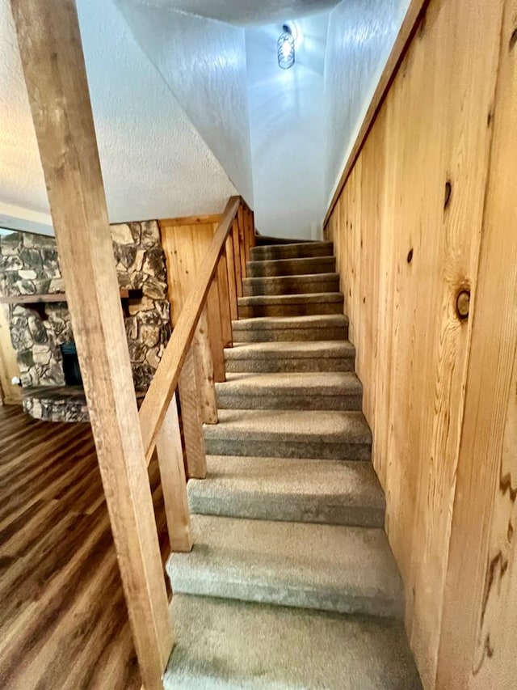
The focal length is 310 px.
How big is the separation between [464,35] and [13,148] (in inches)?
79.6

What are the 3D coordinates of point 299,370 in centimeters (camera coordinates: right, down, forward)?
(26, 17, 199)

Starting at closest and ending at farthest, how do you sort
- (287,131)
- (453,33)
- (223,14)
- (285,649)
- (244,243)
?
(453,33) < (285,649) < (223,14) < (244,243) < (287,131)

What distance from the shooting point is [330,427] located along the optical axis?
5.10 ft

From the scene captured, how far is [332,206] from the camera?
9.26 ft

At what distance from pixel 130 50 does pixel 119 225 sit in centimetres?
268

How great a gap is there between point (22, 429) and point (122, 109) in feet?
12.4

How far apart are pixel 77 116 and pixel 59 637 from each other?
1939 millimetres

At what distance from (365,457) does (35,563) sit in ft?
6.28

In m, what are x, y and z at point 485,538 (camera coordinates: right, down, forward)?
(0.42, 0.36, 0.57)

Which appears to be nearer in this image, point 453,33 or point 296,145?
point 453,33

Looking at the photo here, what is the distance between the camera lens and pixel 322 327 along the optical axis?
7.16ft

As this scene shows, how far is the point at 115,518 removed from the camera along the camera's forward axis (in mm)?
857

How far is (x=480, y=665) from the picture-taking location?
592mm

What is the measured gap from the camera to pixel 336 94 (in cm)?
255

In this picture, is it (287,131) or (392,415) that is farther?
(287,131)

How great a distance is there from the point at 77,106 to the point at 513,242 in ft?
2.94

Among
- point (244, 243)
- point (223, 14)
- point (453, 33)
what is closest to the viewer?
point (453, 33)

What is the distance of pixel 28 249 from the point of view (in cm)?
403

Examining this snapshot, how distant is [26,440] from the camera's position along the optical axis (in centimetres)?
337

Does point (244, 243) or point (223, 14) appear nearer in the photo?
point (223, 14)

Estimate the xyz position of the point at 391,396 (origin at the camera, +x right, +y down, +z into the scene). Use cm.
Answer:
(49, 19, 113)

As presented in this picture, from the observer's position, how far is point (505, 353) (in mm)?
516
